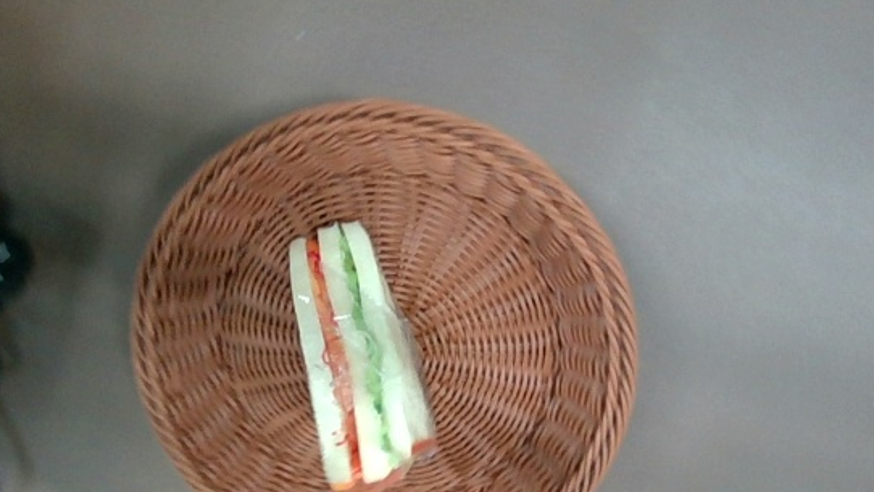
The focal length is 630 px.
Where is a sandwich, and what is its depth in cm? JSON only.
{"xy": [358, 358], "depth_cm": 32.7}
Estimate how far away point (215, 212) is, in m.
0.35
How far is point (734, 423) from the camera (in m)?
0.41
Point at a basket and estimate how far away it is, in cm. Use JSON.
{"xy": [547, 355], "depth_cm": 39.3}
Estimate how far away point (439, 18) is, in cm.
35.1
